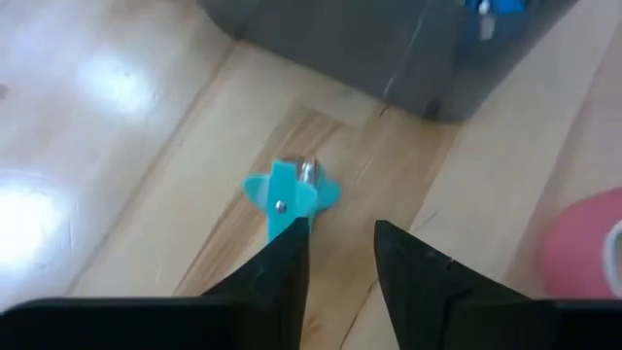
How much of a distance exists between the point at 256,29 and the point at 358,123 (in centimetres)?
7.8

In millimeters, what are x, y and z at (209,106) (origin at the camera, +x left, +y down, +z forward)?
(62, -43, 188)

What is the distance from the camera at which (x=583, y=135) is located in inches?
5.81

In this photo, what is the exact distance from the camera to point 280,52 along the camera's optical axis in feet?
0.607

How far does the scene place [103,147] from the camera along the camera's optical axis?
19.2 centimetres

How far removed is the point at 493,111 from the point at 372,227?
8.4 cm

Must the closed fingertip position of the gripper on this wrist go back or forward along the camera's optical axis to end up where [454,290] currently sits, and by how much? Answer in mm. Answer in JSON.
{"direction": "back", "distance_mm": 49}

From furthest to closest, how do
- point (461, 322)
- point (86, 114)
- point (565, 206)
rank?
1. point (86, 114)
2. point (565, 206)
3. point (461, 322)

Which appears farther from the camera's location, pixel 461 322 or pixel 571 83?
pixel 571 83

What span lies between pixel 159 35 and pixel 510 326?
24.0 centimetres

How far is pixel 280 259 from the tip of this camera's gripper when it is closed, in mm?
39

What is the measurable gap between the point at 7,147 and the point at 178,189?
0.125 metres

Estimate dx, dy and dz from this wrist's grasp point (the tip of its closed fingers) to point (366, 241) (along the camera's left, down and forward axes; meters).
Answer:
(-0.016, 0.011, 0.043)

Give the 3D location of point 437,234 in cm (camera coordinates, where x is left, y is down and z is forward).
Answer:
(-5.8, 2.6, 14.7)

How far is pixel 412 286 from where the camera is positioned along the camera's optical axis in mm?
74

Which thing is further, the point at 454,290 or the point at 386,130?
the point at 386,130

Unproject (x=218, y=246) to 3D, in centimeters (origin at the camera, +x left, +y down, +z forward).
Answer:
(5.0, 3.6, 16.6)

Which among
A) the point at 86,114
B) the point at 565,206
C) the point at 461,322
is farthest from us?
the point at 86,114

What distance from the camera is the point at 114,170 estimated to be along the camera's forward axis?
187mm

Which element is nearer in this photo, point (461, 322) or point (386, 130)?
point (461, 322)

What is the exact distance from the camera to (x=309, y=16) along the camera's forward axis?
0.135m

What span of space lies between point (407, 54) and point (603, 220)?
0.097m

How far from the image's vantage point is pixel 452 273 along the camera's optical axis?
0.221 feet

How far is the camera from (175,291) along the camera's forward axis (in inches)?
6.39

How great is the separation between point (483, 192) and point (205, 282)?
145mm

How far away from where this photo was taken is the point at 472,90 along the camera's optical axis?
0.428 feet

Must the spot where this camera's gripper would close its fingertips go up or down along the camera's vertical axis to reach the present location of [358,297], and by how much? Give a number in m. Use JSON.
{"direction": "down", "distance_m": 0.036}
